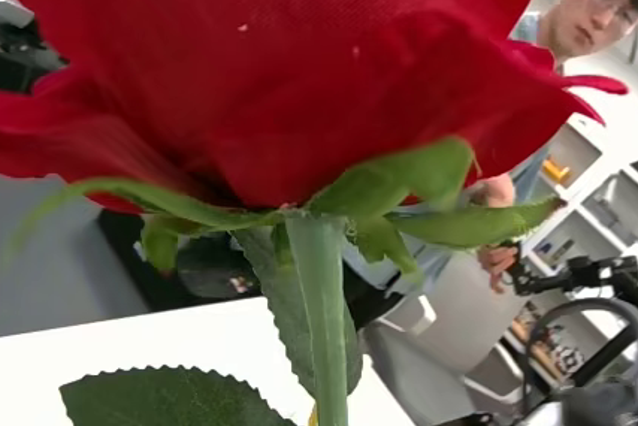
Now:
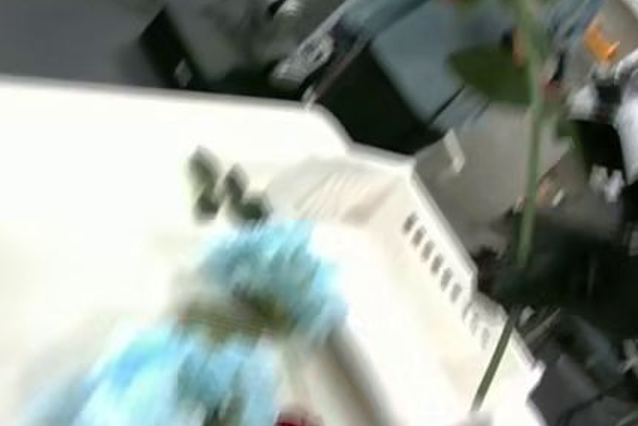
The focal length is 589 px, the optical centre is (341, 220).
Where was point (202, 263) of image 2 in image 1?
out of view
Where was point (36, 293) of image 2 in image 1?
out of view
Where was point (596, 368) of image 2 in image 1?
out of view
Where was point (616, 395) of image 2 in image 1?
out of view
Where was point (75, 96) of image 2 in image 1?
out of view
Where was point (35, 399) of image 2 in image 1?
out of view
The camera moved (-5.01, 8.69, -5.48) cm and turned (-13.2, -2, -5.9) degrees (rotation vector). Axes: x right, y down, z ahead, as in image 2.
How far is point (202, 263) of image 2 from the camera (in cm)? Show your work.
Match in image 1: out of view, so can't triangulate
Depth ≈ 59.1 cm
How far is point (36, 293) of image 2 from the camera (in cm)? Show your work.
Match in image 1: out of view, so can't triangulate
Depth ≈ 42.9 cm
